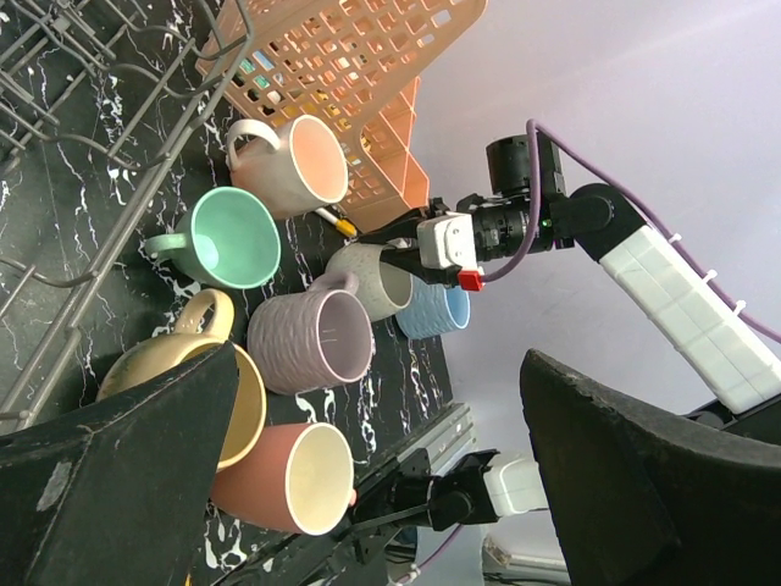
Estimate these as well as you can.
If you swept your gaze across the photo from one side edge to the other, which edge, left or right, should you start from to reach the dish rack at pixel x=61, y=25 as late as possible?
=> Right.
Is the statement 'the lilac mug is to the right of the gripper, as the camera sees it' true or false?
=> False.
